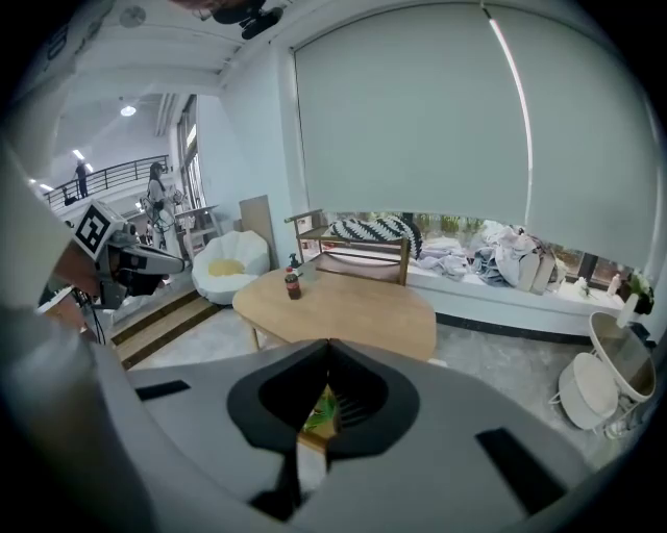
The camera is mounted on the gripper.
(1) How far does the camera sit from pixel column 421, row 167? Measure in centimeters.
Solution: 85.0 centimeters
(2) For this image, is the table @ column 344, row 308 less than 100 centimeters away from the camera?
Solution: yes
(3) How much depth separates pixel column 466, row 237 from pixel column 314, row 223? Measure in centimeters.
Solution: 57.5 centimeters
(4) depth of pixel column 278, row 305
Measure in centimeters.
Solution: 70.7 centimeters
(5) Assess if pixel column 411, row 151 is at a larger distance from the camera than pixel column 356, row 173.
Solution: no
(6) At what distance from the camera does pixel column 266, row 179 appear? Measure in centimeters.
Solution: 137.4 centimeters
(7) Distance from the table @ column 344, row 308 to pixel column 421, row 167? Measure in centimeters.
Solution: 100.6 centimeters
